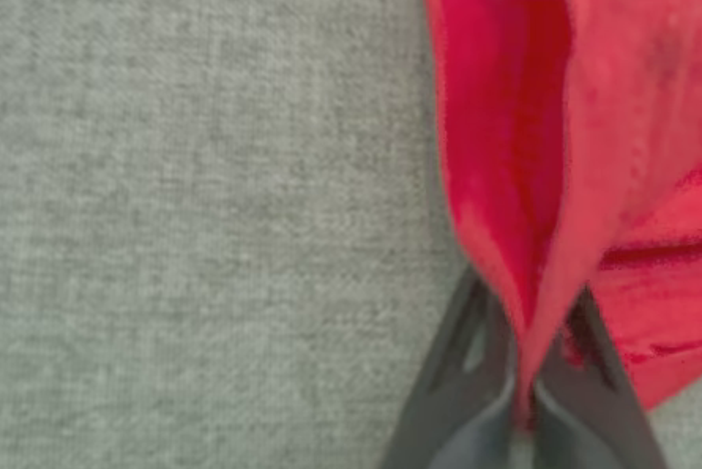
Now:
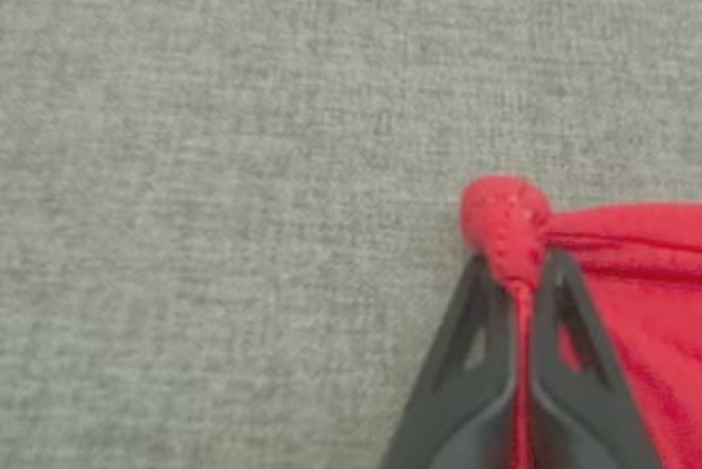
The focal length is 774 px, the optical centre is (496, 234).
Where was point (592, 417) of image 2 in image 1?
on the gripper
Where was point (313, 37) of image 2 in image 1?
out of view
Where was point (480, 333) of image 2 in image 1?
on the gripper
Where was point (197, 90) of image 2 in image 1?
out of view
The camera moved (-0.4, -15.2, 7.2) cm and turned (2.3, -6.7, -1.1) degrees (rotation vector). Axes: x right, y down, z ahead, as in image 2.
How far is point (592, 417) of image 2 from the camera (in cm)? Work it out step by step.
In image 1: it moves with the camera, so can't triangulate
Depth ≈ 7.6 cm
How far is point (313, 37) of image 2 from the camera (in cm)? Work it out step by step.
In image 1: out of view, so can't triangulate
Depth ≈ 12.2 cm
